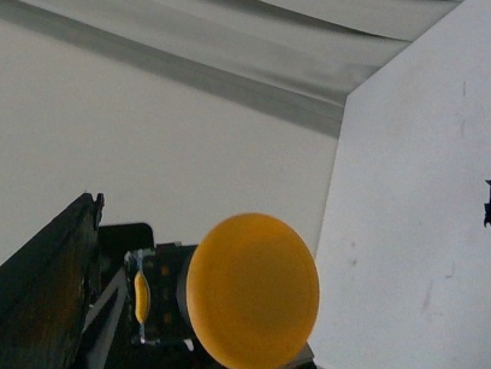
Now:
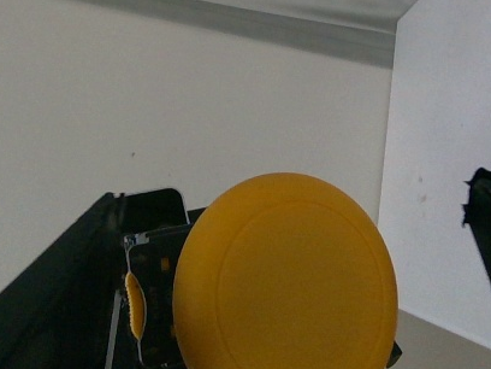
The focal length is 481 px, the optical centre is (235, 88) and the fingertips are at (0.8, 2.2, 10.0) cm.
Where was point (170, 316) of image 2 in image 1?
[169, 306]
